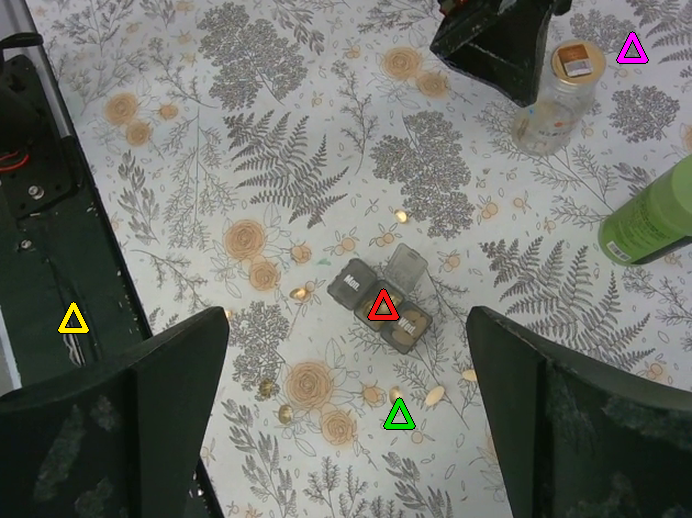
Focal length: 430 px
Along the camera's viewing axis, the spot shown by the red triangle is 13.9 inches out.
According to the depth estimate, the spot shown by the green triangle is 13.7 inches from the camera.
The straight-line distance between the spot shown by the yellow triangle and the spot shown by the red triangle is 11.6 inches.
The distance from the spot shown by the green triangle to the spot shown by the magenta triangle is 16.1 inches.
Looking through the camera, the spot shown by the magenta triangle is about 16.2 inches away.
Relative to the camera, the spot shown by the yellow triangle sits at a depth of 16.0 inches.
